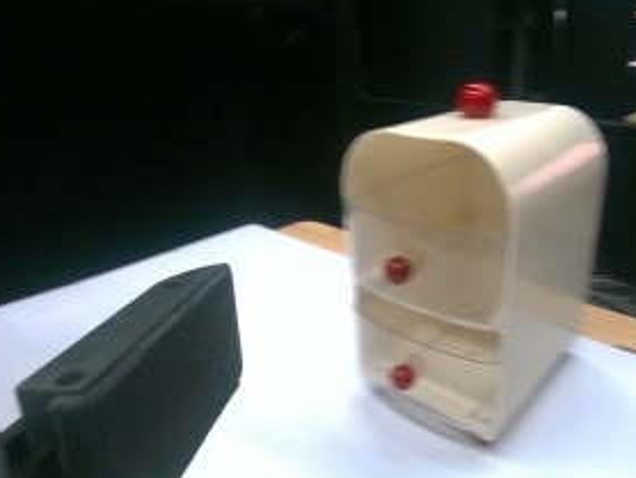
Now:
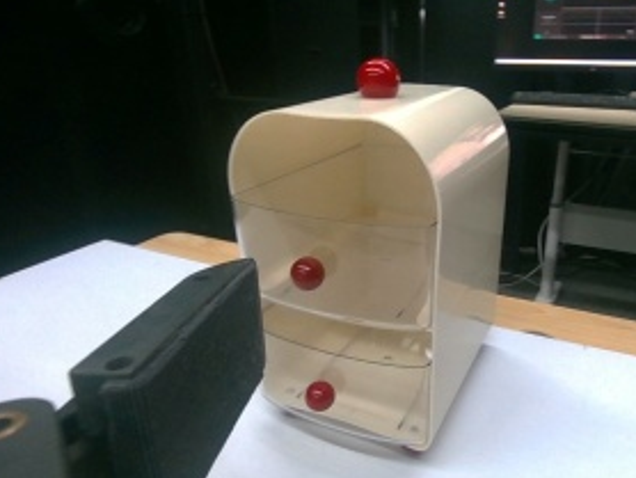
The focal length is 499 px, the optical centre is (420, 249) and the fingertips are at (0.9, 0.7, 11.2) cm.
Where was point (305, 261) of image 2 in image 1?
[398, 260]
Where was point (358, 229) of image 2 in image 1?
[445, 236]
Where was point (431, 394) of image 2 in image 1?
[501, 390]
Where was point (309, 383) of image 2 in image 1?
[396, 364]
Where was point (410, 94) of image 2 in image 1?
[508, 114]
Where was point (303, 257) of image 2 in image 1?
[395, 256]
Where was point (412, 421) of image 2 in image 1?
[485, 413]
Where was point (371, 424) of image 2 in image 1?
[446, 409]
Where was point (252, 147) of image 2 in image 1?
[362, 159]
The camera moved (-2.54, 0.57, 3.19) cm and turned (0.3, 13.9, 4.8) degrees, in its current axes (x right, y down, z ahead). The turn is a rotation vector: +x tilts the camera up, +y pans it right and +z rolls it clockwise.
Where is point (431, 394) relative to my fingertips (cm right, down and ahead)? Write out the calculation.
Same point in image 1: (501, 390)
Lens distortion: small
Corrected for the turn = (501, 390) rotated by (-0.3, -13.9, -4.8) degrees = (391, 389)
Disparity in x = 391 - 431 = -40 px
Pixels from centre = 391 - 420 = -29 px
Depth = (focal length · move right - pixels from centre · move ahead) / disparity = (499 · (-2.54) - (-29) · 3.19) / (-40) = (-1267.46 - (-92.51)) / (-40) = -1174.95 / (-40) = 29.4 cm
Right of the camera = (x - centre x) · depth / focal length = (431 - 420) · 29.4 / 499 = 0.6 cm
Down from the camera = (y - centre y) · depth / focal length = (394 - 249) · 29.4 / 499 = 8.5 cm
Offset = (right, down, depth) - fingertips = (0.6, 8.5, 29.4) - (0.9, 0.7, 11.2) = (-0.3, 7.8, 18.2) cm
Between the fingers? no
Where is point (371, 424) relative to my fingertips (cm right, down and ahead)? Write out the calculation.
Same point in image 1: (446, 409)
Lens distortion: small
Corrected for the turn = (446, 409) rotated by (-0.3, -13.9, -4.8) degrees = (338, 416)
Disparity in x = 338 - 371 = -33 px
Pixels from centre = 338 - 420 = -82 px
Depth = (focal length · move right - pixels from centre · move ahead) / disparity = (499 · (-2.54) - (-82) · 3.19) / (-33) = (-1267.46 - (-261.58)) / (-33) = -1005.88 / (-33) = 30.5 cm
Right of the camera = (x - centre x) · depth / focal length = (371 - 420) · 30.5 / 499 = -3.0 cm
Down from the camera = (y - centre y) · depth / focal length = (424 - 249) · 30.5 / 499 = 10.7 cm
Offset = (right, down, depth) - fingertips = (-3.0, 10.7, 30.5) - (0.9, 0.7, 11.2) = (-3.9, 10.0, 19.3) cm
Between the fingers? no
